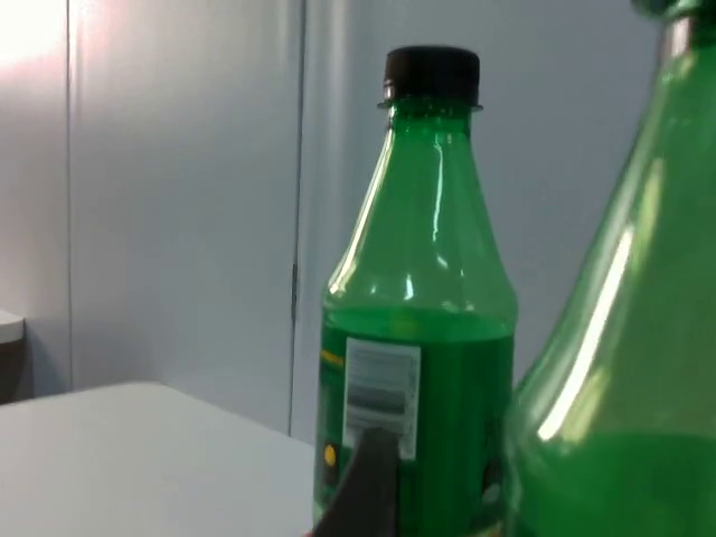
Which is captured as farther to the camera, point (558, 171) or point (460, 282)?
point (558, 171)

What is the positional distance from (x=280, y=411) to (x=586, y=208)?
0.302 m

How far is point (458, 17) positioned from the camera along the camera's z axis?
411mm

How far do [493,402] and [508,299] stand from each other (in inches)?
1.33

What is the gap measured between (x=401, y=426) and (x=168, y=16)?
54.2 cm

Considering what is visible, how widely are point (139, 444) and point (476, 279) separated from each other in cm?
39.5

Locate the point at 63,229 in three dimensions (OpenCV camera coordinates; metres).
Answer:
(-0.340, -0.067, 0.797)

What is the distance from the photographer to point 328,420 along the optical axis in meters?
0.211

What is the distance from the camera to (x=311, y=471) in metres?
0.487

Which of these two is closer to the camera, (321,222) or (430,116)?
(430,116)

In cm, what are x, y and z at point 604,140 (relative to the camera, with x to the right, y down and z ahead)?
(12.8, -7.7, 35.6)

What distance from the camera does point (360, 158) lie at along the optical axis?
1.542ft

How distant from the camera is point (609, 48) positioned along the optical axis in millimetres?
350

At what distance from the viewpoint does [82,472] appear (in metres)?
0.466

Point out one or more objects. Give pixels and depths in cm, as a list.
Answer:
- labelled bottle (414, 337): 19.5 cm

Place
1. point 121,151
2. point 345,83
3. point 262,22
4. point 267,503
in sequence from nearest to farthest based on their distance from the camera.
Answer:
1. point 267,503
2. point 345,83
3. point 262,22
4. point 121,151

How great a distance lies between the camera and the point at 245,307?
574mm

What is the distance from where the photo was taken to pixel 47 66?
2.594 feet
